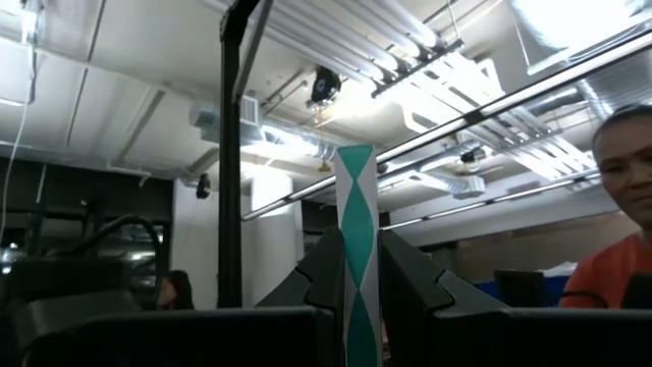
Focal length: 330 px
(1) Of the two, point <31, 21> and point <604, 93>, which is closest to the camera?
Solution: point <31, 21>
(2) Which has the larger distance to the camera, point <207, 255> or point <481, 144>?
Solution: point <207, 255>
(3) Guess how far point <484, 222> is from the lens. [feet] Roughly is fine.
Solution: 16 feet
(4) How far away does point <615, 101> sit from the point where this was shot? [feet] Roughly is fine.
Solution: 9 feet
